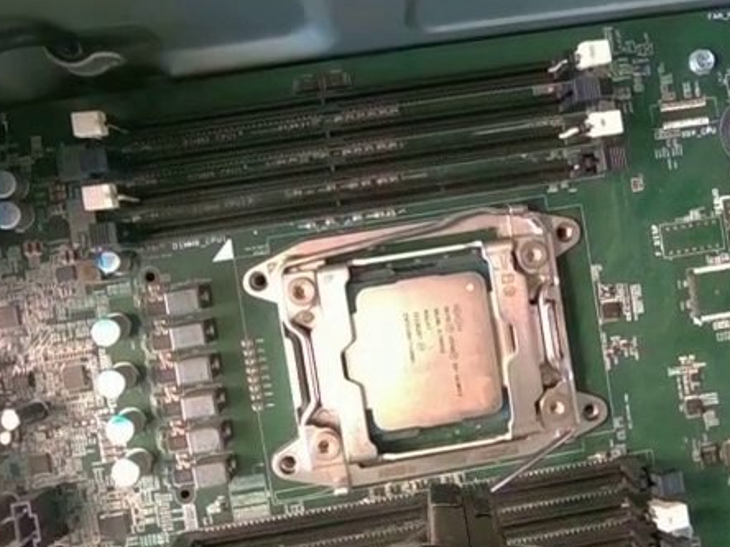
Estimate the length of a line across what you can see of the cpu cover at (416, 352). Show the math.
Actual span: about 8.3 cm
Edge pixels: (288, 371), (566, 330)
Apparent span = sqrt((566 - 288)^2 + (371 - 330)^2) = 281 px
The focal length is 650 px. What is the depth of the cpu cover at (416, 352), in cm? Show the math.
Distance = focal length * actual span / apparent span = 650 * 8.3 / 281 = 19.2 cm
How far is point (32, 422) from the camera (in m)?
0.19
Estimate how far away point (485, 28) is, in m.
0.20
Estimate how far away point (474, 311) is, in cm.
19.1
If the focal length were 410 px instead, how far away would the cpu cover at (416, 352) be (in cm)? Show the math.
Distance = focal length * actual span / apparent span = 410 * 8.3 / 281 = 12.1 cm
